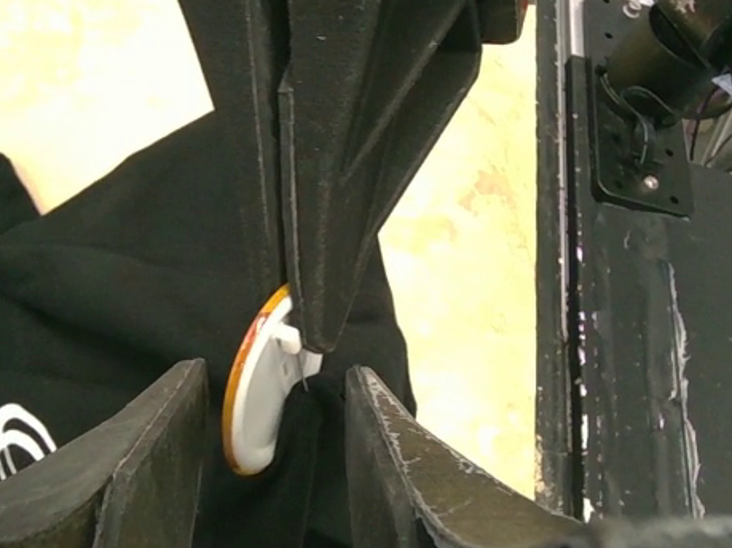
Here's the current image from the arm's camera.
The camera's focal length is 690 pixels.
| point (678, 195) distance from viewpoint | 47.8 cm |
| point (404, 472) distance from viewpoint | 8.8 cm |
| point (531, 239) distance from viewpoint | 44.1 cm |
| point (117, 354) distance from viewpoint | 31.7 cm |
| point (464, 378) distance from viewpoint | 38.3 cm |
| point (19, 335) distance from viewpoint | 30.6 cm |
